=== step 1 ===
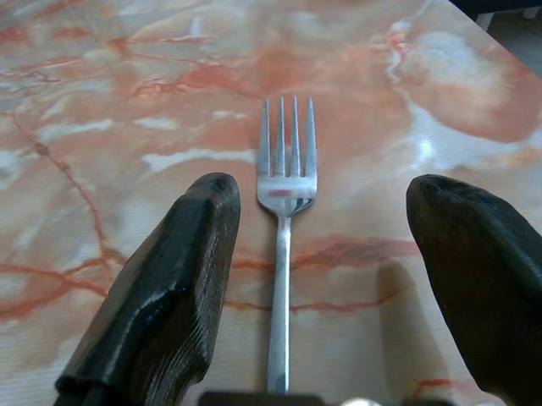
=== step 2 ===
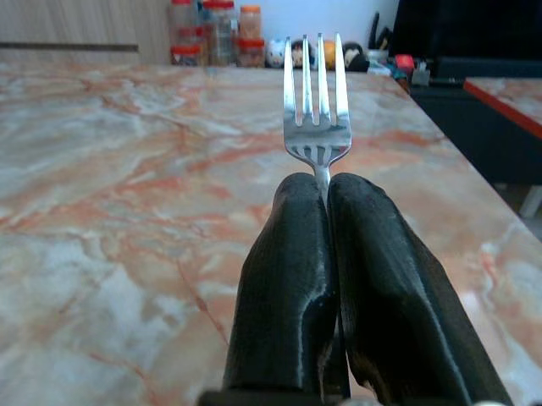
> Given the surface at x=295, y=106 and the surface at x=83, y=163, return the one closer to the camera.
the surface at x=295, y=106
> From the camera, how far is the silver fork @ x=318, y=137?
12.1 cm
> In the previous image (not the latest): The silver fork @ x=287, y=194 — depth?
12.9 cm
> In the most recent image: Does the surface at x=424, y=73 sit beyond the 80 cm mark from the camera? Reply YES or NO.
YES
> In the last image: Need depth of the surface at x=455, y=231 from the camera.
27.8 cm
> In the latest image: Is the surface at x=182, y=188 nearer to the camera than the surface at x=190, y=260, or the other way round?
the surface at x=190, y=260
